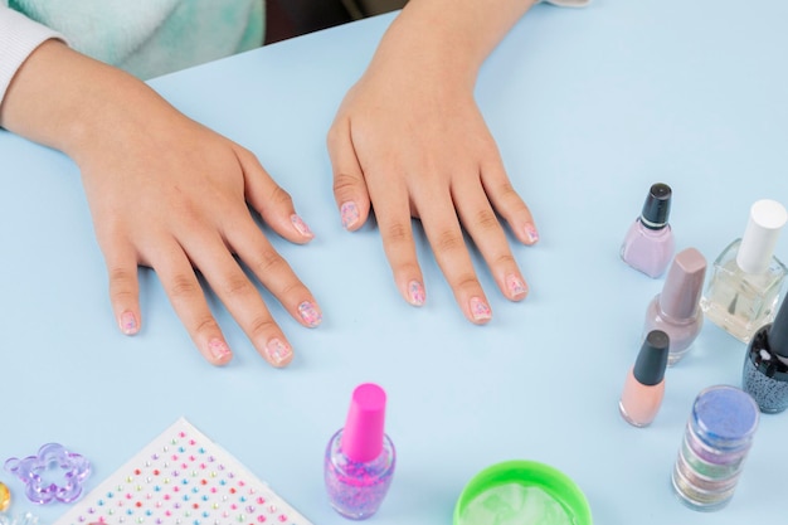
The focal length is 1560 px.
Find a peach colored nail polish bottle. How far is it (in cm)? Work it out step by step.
Location: (646, 382)
Endpoints: (633, 424), (660, 330)
Apparent span = √((660 − 633)² + (424 − 330)²) = 98 px
Physical span ≈ 5.0 cm
Depth = focal length × physical span ÷ apparent span = 1560 × 5.0 ÷ 98 = 79.6 cm
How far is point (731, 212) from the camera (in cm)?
90.6
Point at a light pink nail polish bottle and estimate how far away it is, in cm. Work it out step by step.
Location: (679, 304)
Endpoints: (669, 365), (691, 248)
Apparent span = √((691 − 669)² + (365 − 248)²) = 119 px
Physical span ≈ 6.2 cm
Depth = focal length × physical span ÷ apparent span = 1560 × 6.2 ÷ 119 = 81.3 cm
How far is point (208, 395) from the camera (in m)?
0.815
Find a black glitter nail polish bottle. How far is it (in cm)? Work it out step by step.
Location: (768, 364)
Endpoints: (764, 412), (783, 300)
Apparent span = √((783 − 764)² + (412 − 300)²) = 114 px
Physical span ≈ 5.8 cm
Depth = focal length × physical span ÷ apparent span = 1560 × 5.8 ÷ 114 = 79.4 cm
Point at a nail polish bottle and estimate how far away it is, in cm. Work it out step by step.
Location: (748, 275)
Endpoints: (729, 333), (773, 200)
Apparent span = √((773 − 729)² + (333 − 200)²) = 140 px
Physical span ≈ 7.5 cm
Depth = focal length × physical span ÷ apparent span = 1560 × 7.5 ÷ 140 = 83.6 cm
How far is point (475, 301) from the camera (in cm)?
85.4
